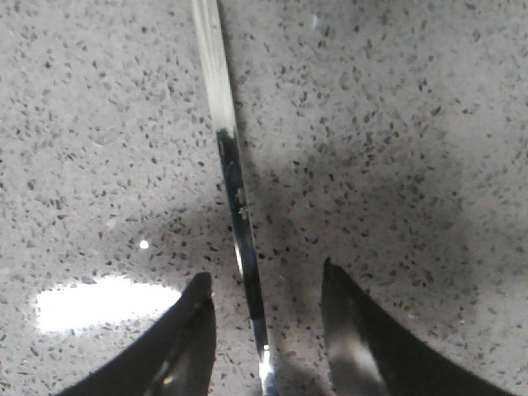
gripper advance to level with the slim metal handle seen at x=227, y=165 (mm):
37
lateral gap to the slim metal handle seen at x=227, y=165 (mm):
left by 15
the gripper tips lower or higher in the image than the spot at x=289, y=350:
higher
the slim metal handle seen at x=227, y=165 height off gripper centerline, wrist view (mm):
up by 29
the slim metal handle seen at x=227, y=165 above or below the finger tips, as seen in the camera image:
above
